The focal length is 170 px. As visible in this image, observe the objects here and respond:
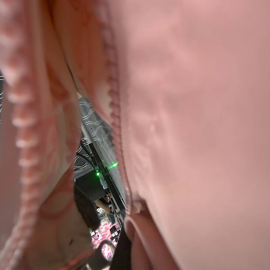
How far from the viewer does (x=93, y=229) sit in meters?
0.12

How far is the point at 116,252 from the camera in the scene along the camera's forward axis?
0.224ft

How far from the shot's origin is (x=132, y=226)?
0.08 meters

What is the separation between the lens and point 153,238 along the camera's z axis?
0.08 metres

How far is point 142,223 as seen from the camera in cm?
8.6
